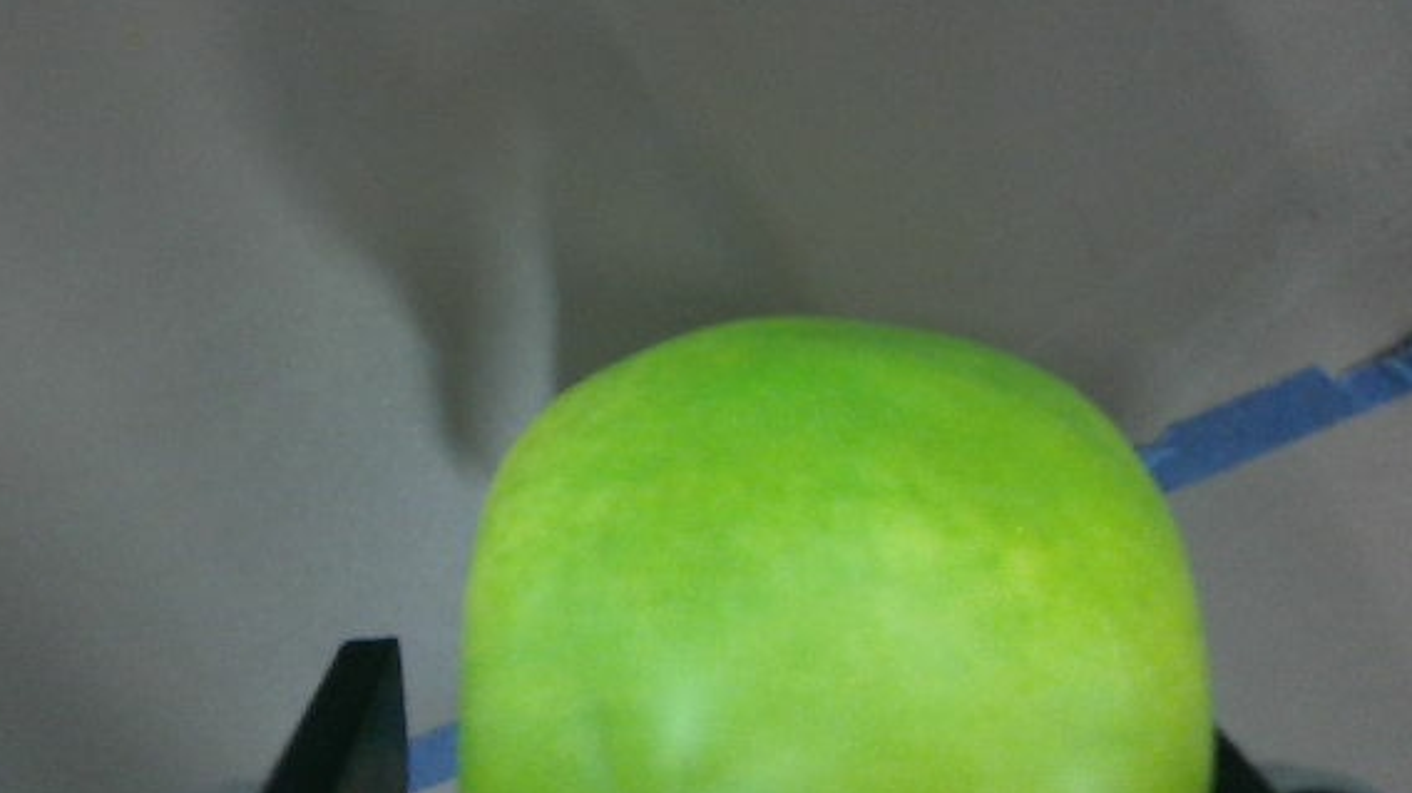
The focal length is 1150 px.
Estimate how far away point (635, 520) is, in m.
0.136
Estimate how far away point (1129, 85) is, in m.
0.141
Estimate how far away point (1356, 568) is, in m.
0.162
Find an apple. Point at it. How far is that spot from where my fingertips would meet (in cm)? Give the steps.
Where the fingertips would meet: pixel (729, 672), depth ≈ 16.0 cm
Apple: pixel (834, 597), depth ≈ 12.7 cm
Forward = object depth − fingertip depth = 12.7 − 16.0 = -3.3 cm
Right of the fingertips ≈ 0.9 cm
Down from the fingertips ≈ -2.1 cm
Straight-line distance = √(forward² + right² + down²) = √((-3.3)² + 0.9² + (-2.1)²) = 4.0 cm
